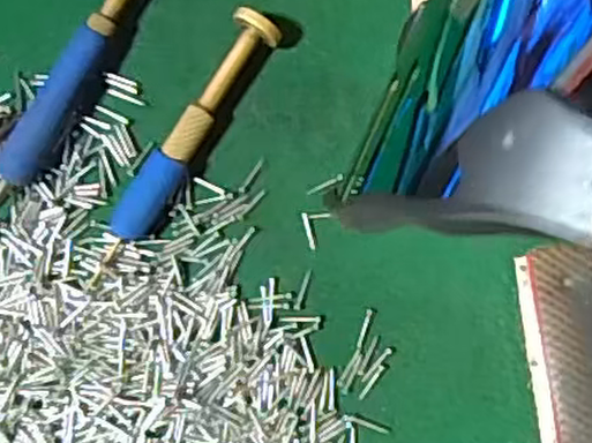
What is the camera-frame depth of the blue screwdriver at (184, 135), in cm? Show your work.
Edges: (265, 15), (94, 287)
Physical size parallel to the image plane ≈ 9.8 cm
Apparent size = √((265 - 94)² + (287 - 15)²) = 321 px
Focal length ≈ 830 px
Distance = focal length · physical size / apparent size = 830 · 9.8 / 321 = 25.3 cm
